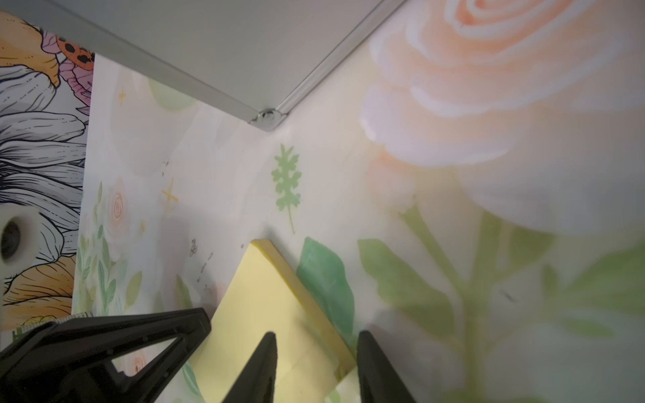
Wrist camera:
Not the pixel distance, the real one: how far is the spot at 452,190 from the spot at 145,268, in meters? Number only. 0.283
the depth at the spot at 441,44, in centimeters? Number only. 9.3
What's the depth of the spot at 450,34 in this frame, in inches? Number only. 3.6
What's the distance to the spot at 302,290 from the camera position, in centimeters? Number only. 12.2
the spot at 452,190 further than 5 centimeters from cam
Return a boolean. True
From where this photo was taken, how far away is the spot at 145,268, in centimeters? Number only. 23.6
